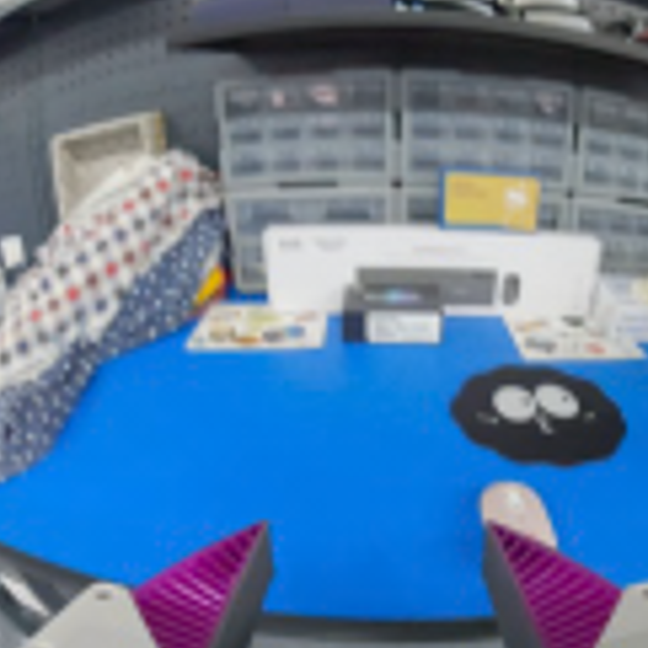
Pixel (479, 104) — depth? The range from the camera to pixel (479, 104) is 0.645 metres.
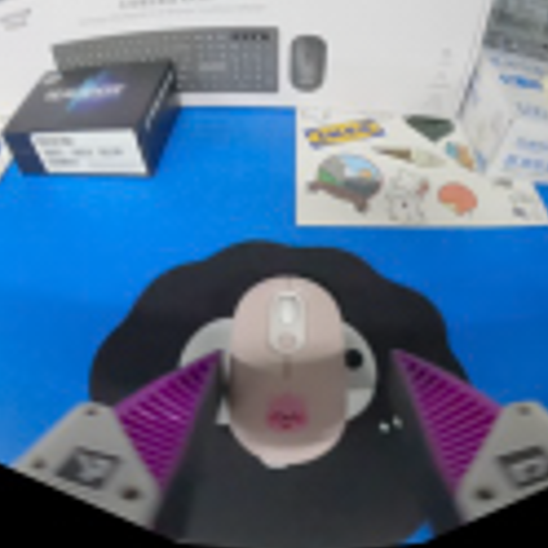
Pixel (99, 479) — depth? The range from the camera to pixel (99, 479) is 0.076 metres.
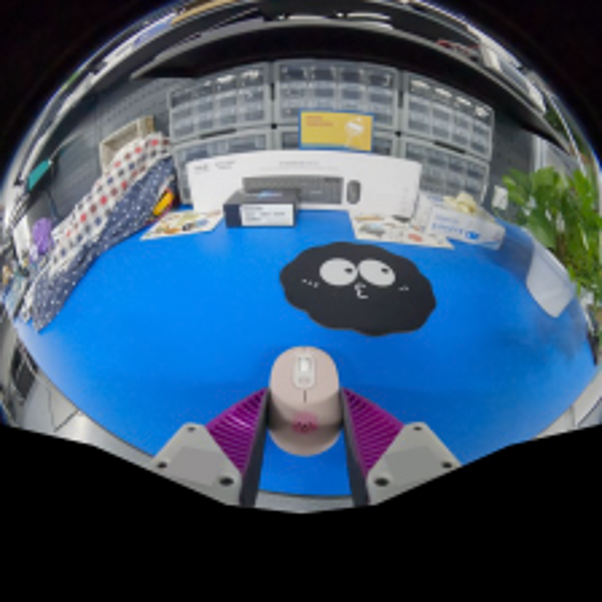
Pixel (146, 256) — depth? The range from the camera to pixel (146, 256) is 0.399 metres.
